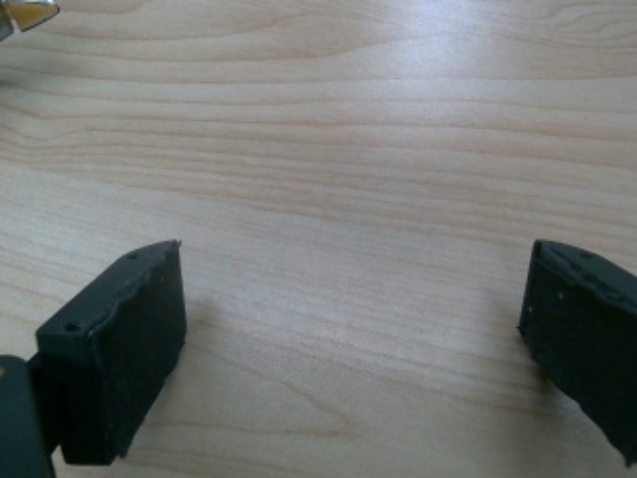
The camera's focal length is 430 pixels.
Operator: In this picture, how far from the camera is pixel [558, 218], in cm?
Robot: 11.8 centimetres
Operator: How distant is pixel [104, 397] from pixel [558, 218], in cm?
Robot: 11.5 centimetres
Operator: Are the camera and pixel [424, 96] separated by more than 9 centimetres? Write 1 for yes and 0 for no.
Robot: 1
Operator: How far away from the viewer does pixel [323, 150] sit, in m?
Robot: 0.129 metres
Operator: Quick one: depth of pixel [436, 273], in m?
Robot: 0.110 metres
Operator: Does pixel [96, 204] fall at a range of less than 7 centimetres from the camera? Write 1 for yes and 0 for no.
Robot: 0
